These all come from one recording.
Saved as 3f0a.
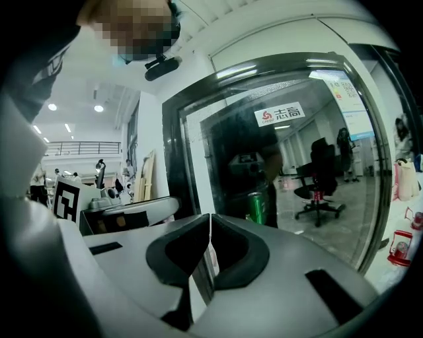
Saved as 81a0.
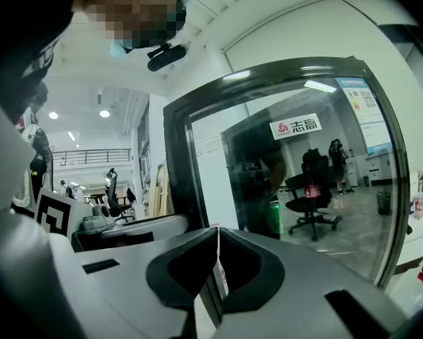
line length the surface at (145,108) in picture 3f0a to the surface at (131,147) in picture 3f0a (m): 2.8
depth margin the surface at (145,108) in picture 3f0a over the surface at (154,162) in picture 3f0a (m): 0.4
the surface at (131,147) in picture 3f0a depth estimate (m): 3.8
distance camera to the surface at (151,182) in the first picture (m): 1.6
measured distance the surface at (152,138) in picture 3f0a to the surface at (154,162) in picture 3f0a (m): 0.5
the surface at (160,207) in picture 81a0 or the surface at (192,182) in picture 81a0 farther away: surface at (160,207) in picture 81a0
